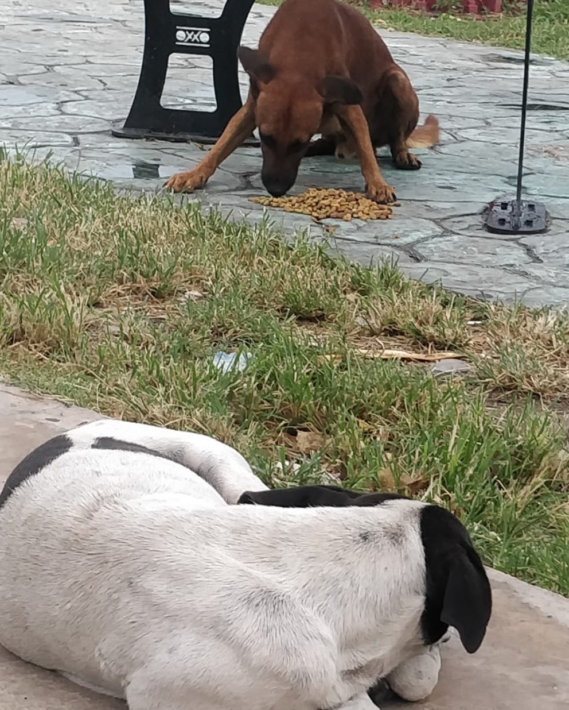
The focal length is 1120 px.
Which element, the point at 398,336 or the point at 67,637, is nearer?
the point at 67,637

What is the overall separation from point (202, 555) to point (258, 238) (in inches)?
116

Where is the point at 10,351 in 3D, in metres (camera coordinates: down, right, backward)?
(-0.01, -0.85, -3.47)

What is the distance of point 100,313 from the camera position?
153 inches

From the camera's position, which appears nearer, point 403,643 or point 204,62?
point 403,643

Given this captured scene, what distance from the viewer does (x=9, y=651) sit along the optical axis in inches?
78.6

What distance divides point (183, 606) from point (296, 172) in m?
4.21

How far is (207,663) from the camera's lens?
1.65 m

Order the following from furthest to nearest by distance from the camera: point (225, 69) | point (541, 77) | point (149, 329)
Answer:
1. point (541, 77)
2. point (225, 69)
3. point (149, 329)

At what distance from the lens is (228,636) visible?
65.9 inches

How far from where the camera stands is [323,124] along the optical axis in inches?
236

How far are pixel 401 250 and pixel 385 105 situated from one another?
68.2 inches

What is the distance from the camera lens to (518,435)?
117 inches

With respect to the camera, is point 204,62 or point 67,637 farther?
point 204,62

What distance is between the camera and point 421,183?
6.23 metres

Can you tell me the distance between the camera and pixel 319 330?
390cm

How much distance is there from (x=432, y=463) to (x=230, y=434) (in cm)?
55

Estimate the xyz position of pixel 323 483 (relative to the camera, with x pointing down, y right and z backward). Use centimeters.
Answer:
(32, 10, -276)

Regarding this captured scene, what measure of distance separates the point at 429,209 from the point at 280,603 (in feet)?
13.7

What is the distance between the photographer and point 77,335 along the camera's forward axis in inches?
142

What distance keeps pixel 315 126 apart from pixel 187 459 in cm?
359

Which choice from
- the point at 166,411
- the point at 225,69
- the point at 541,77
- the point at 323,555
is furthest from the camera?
the point at 541,77

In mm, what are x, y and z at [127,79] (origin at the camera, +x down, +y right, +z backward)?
(-2203, -1261, -8969)
